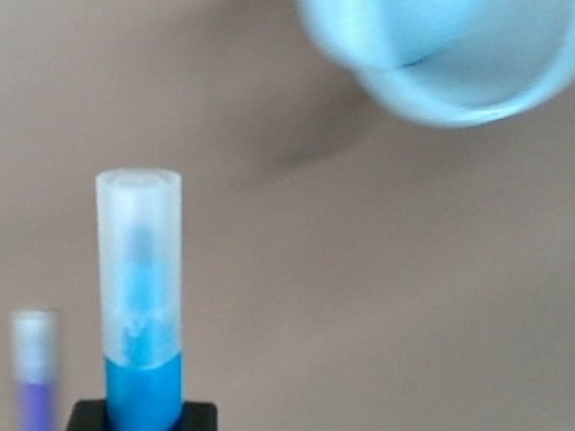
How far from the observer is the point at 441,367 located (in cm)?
43.1

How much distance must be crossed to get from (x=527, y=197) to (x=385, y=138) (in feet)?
0.28

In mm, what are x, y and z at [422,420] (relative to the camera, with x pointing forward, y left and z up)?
(440, -75, -115)

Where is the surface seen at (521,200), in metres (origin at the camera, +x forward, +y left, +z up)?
(0.407, -0.120, 0.008)

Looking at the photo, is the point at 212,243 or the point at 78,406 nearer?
the point at 78,406

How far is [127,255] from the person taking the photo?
136 millimetres

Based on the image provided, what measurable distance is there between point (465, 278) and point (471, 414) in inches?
3.35

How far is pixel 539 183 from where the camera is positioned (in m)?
0.41

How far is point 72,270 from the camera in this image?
1.216 ft

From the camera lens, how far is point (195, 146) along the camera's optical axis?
1.188 feet

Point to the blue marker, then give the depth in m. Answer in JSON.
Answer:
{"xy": [136, 348], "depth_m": 0.140}

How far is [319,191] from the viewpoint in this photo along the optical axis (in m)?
0.38

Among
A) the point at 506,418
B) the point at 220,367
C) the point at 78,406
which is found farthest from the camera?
the point at 506,418

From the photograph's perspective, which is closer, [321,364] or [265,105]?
[265,105]

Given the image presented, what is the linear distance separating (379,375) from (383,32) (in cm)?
18.7

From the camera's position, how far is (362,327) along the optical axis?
41.3cm

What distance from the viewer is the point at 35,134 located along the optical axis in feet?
1.13

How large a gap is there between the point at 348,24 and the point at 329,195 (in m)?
0.13
